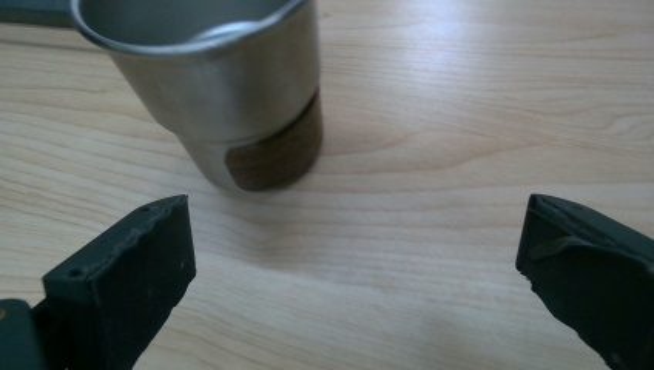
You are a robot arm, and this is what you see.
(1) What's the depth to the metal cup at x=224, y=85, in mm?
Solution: around 96 millimeters
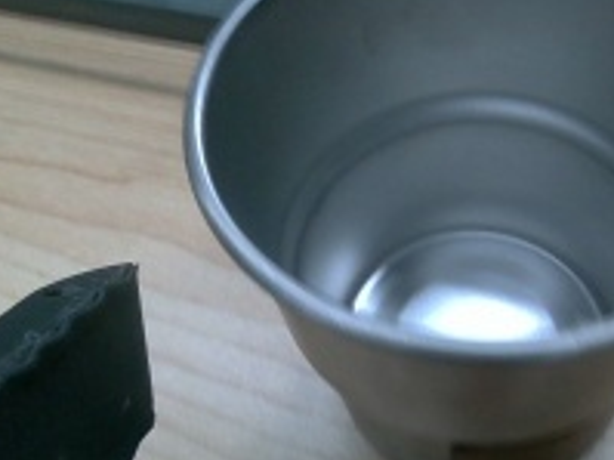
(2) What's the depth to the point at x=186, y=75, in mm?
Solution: around 225 millimeters
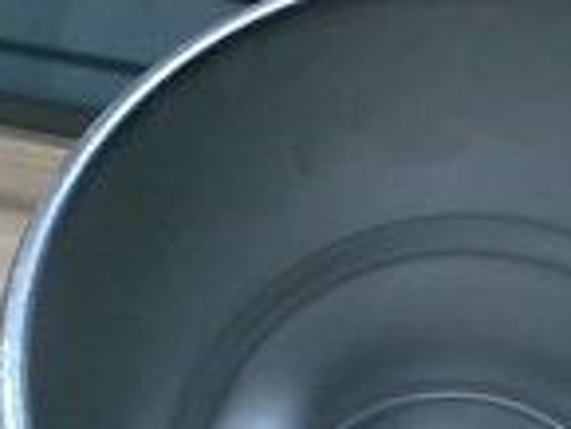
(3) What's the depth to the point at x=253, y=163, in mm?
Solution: around 80 millimeters
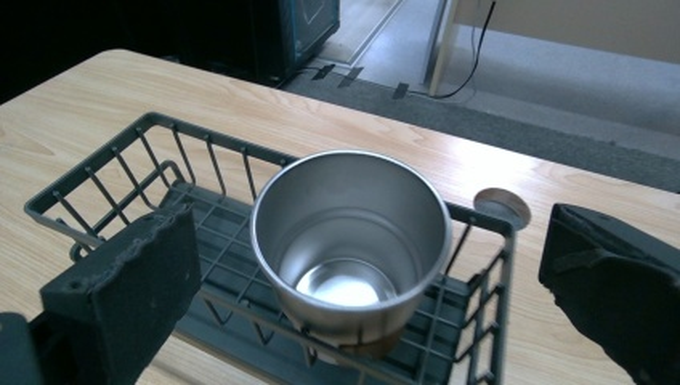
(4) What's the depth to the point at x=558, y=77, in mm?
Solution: around 1769 millimeters
